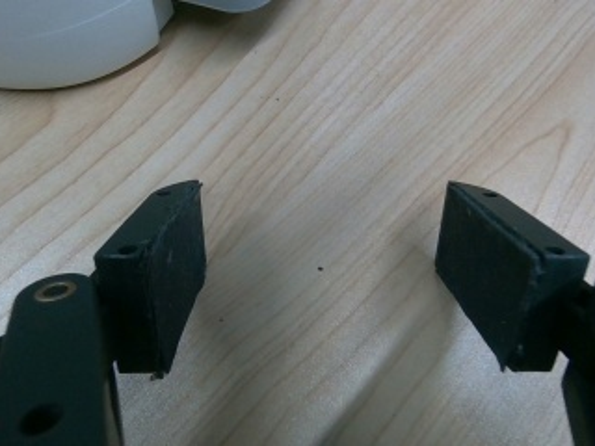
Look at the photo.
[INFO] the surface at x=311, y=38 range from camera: 14.1 cm
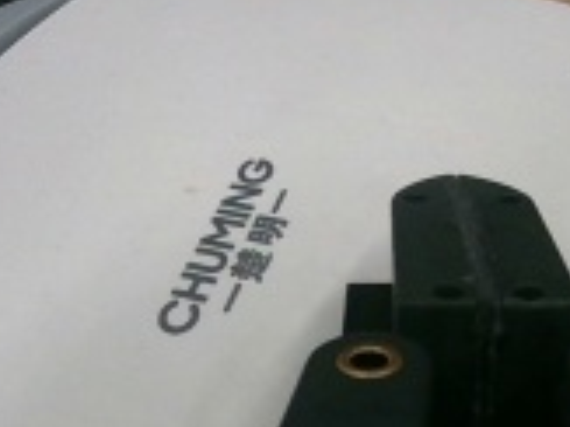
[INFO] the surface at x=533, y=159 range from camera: 12.8 cm
